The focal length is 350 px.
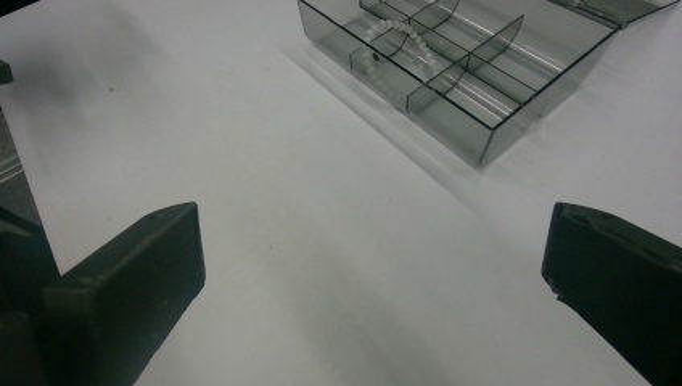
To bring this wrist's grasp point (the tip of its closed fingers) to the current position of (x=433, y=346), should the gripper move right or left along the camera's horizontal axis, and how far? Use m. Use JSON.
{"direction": "right", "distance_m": 0.037}

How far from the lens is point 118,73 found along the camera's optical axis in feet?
1.011

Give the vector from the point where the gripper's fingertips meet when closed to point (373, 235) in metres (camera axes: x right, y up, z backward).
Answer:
(0.011, -0.019, -0.094)

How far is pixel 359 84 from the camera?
0.892 feet

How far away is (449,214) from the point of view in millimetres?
208

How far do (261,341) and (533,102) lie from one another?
0.197m

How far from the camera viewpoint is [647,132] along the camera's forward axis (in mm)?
224

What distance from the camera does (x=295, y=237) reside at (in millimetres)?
211

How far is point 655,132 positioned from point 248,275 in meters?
0.271

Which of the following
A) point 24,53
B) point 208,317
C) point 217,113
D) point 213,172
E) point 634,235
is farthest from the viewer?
point 24,53

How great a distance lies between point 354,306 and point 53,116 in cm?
29.2

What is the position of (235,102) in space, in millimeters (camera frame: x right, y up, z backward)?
(-83, 71, -275)

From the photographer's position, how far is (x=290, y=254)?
0.673ft

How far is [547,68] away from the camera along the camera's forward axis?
10.25 inches

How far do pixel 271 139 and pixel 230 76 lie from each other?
82 millimetres

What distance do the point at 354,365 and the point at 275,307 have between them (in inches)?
2.02

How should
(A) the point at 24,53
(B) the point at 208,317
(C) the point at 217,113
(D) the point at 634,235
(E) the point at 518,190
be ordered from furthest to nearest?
(A) the point at 24,53 → (C) the point at 217,113 → (E) the point at 518,190 → (B) the point at 208,317 → (D) the point at 634,235

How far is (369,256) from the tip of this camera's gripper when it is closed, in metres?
0.093

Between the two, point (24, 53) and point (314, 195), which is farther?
point (24, 53)

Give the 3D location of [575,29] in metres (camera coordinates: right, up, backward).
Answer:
(0.162, 0.112, -0.239)

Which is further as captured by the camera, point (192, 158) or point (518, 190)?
point (192, 158)

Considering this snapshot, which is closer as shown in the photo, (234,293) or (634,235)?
(634,235)

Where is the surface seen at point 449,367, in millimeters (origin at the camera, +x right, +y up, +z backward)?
(53, -85, -168)

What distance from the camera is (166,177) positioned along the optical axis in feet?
0.798

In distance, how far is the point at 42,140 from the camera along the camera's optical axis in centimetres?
27.4

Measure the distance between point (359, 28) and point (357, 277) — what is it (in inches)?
8.68

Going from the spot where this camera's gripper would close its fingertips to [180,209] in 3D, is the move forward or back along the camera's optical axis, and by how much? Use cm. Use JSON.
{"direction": "back", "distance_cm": 2.8}
